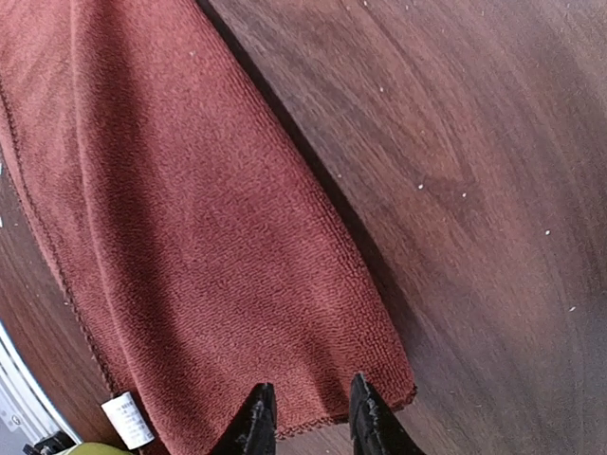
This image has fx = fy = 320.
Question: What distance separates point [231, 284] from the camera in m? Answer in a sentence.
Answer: It's 0.116 meters away.

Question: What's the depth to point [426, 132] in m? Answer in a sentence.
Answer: It's about 0.104 meters away.

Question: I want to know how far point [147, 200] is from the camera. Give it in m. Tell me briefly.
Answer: 0.117 meters or so.

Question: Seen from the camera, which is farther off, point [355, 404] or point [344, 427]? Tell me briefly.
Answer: Looks like point [344, 427].

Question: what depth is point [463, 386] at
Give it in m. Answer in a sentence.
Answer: I'd estimate 0.115 meters.

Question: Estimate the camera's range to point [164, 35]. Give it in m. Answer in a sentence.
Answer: I'd say 0.108 meters.

